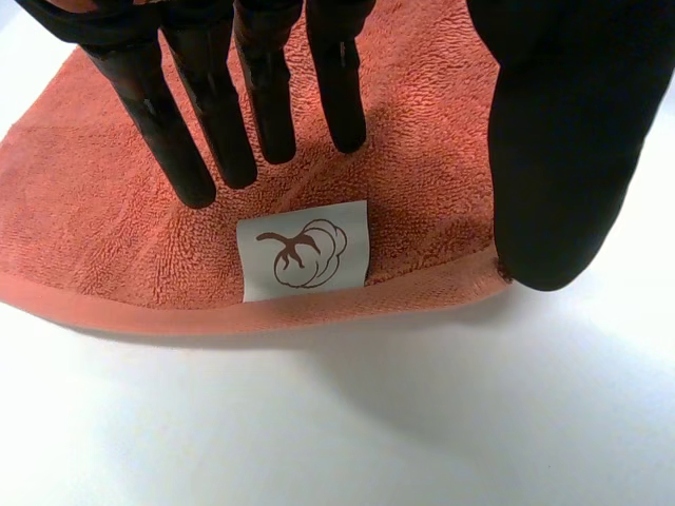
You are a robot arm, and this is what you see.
dist the spot at pixel <562, 356> to the spot at pixel <109, 361>? Answer in millimetres.
approx. 188 millimetres
What is the depth value of the spot at pixel <357, 433>? Answer in millimetres.
approx. 149 millimetres
What's the distance between the spot at pixel <354, 479> and the spot at pixel <569, 306>? Answer in millimetres.
approx. 100 millimetres
